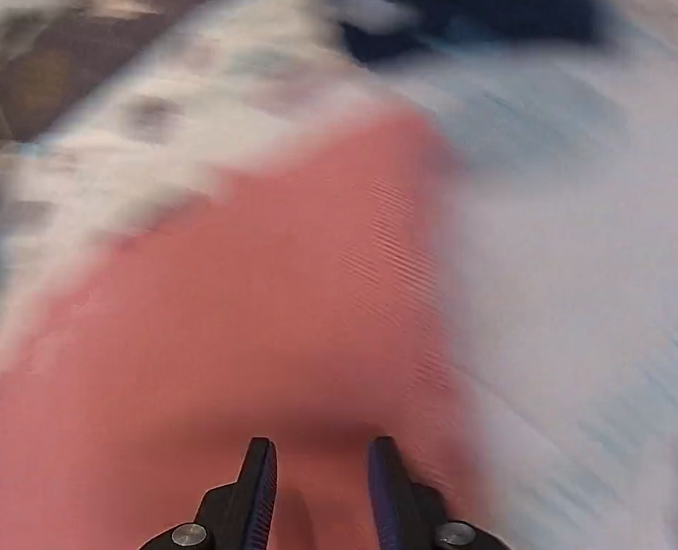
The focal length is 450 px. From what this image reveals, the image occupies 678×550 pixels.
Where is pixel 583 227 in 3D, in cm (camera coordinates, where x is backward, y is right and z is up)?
(-14.7, 9.0, 2.0)

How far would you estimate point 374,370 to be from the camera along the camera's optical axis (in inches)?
5.67

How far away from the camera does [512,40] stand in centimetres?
24.1

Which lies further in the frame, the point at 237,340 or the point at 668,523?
the point at 237,340

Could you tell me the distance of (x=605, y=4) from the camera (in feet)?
0.68

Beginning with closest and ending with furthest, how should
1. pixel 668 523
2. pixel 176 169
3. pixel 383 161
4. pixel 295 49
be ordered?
pixel 668 523
pixel 383 161
pixel 176 169
pixel 295 49

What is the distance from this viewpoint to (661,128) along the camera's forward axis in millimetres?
164

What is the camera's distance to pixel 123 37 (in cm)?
94.3

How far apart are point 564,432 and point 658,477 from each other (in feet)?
0.10

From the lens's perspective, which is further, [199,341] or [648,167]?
[199,341]

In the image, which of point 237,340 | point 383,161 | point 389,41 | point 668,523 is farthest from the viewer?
point 389,41

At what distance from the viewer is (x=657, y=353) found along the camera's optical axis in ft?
0.35

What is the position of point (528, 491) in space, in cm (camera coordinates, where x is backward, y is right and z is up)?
(-10.1, 5.1, -5.6)

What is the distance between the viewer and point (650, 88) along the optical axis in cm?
18.6

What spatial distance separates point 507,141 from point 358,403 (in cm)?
14.0

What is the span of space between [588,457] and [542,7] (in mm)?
258

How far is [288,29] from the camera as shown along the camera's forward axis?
25.21 inches

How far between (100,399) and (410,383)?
170 mm

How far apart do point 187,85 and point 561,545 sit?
0.83 m

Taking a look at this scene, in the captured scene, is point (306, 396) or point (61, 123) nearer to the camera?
point (306, 396)

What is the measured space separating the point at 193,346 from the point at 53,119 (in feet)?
4.21

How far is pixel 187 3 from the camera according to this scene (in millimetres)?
847

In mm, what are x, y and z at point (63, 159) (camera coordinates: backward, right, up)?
(-985, -711, 326)
